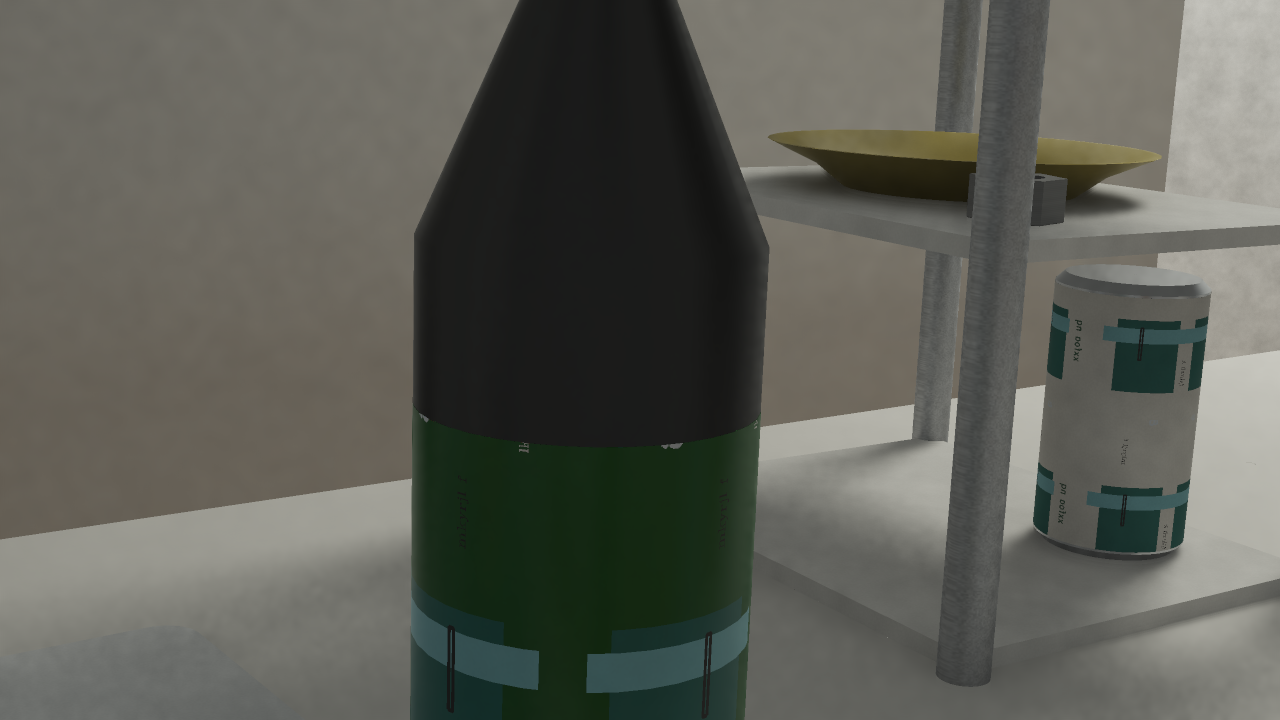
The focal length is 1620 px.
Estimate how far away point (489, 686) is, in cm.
33.4
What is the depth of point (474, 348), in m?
0.322
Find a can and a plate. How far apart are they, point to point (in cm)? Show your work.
Can: pixel (1120, 410), depth ≈ 69.4 cm
Plate: pixel (946, 173), depth ≈ 66.6 cm
Gap in the image plane ≈ 12.6 cm
Depth gap = 69.4 - 66.6 = 2.8 cm
Straight-line distance = sqrt(gap in the image plane^2 + depth gap^2) = sqrt(12.6^2 + 2.8^2) = 12.9 cm
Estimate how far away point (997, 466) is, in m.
0.573
